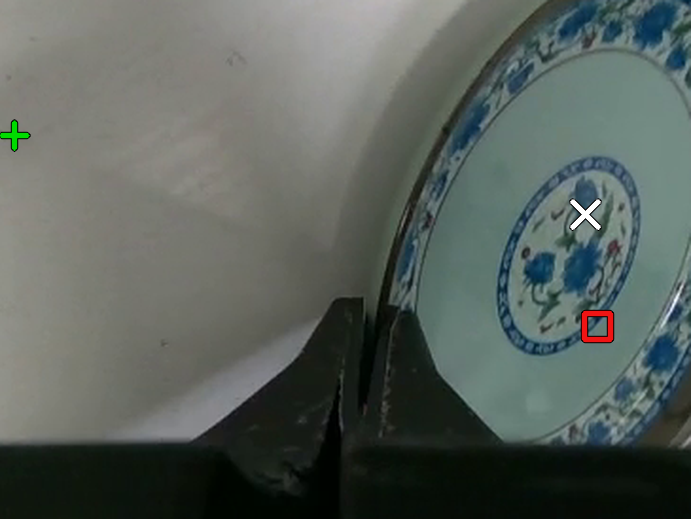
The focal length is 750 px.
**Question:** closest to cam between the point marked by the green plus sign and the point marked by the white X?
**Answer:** That's the point marked by the green plus sign.

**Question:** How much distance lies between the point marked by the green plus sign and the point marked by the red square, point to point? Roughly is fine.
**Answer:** 151 mm or so.

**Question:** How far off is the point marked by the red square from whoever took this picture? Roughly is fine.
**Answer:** Roughly 200 mm.

